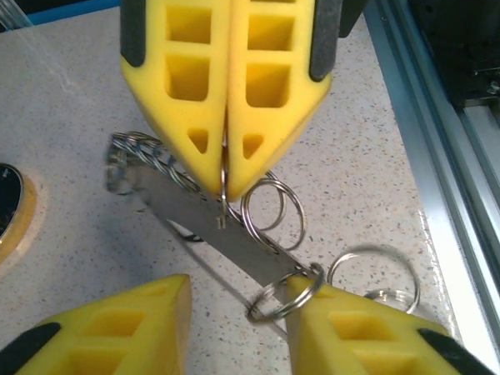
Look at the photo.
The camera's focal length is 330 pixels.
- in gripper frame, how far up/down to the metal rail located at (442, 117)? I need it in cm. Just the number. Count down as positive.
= 2.3
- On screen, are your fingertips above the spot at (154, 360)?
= yes
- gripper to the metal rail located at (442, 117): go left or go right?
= right
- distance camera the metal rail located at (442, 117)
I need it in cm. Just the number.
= 32.5
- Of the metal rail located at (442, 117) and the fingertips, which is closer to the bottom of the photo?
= the fingertips
